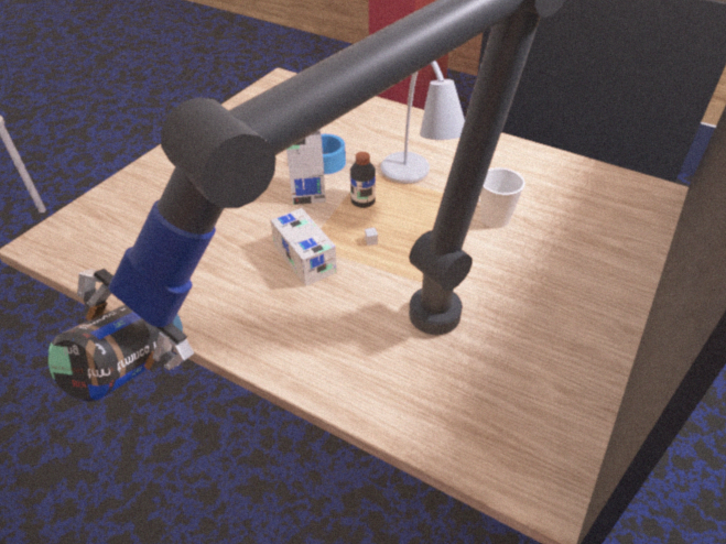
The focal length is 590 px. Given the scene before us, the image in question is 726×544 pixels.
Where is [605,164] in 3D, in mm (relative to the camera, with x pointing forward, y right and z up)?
(1357, 566, 251)

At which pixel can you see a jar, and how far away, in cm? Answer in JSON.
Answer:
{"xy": [103, 354], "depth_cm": 56.0}

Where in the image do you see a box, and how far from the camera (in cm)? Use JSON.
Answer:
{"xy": [304, 247], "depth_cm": 106.6}

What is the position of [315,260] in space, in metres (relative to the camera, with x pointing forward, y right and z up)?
(1.063, -0.084, 0.021)

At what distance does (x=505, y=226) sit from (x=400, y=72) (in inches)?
26.53

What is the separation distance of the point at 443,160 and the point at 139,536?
4.340ft

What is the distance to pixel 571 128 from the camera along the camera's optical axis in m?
2.40

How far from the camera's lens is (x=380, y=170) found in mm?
1350

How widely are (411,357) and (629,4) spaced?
170.4cm

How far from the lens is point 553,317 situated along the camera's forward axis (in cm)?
102.8

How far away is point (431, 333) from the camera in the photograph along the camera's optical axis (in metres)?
1.00

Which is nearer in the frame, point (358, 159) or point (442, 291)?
point (442, 291)

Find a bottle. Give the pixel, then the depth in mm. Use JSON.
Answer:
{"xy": [363, 181], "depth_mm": 1203}

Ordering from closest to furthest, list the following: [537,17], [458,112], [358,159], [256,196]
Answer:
1. [256,196]
2. [537,17]
3. [458,112]
4. [358,159]

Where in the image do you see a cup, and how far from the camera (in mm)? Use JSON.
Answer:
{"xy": [500, 204], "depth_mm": 1146}

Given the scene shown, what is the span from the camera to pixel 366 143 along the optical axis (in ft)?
4.69

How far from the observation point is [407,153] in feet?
4.30

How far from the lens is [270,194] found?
50.81 inches

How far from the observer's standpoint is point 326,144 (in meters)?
1.38

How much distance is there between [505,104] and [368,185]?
0.48 m
